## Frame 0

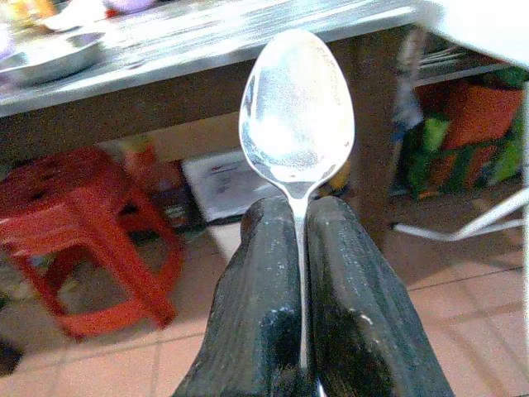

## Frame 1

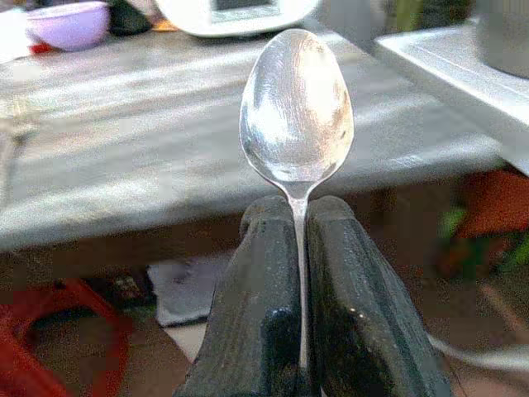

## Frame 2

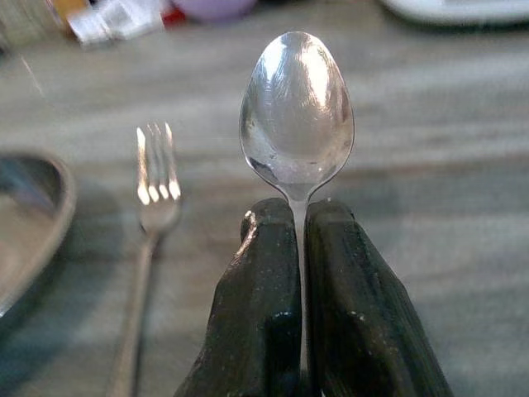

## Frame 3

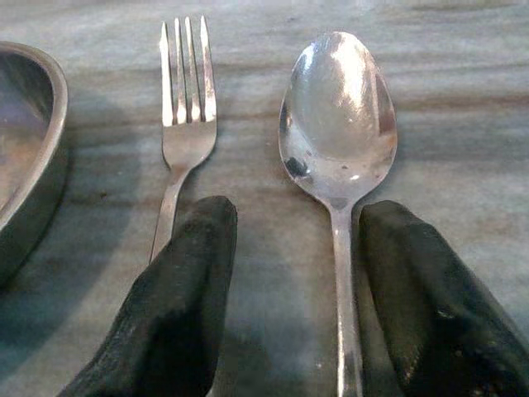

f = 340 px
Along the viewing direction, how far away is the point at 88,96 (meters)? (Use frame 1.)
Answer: 0.38
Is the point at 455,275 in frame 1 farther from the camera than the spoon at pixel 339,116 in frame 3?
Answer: Yes.
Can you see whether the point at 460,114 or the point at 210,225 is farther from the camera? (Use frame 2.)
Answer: point at 460,114
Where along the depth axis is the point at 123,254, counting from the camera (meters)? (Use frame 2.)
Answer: 0.16
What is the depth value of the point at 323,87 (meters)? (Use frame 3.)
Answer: 0.12
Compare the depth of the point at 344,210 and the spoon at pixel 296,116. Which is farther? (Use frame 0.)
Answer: spoon at pixel 296,116
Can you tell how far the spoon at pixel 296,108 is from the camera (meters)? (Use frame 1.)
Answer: 0.12
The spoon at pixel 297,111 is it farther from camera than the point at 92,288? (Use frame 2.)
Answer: No.
